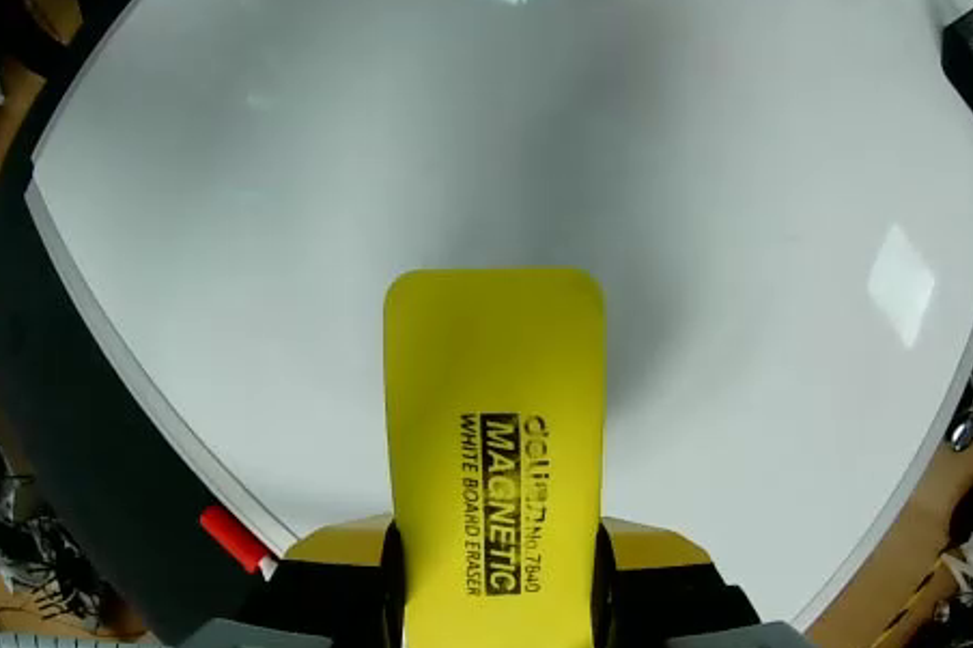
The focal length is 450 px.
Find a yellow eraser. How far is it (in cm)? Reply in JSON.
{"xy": [494, 349], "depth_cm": 9.2}
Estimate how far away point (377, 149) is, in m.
0.172
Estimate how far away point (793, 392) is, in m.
0.166
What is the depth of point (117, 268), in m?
0.179
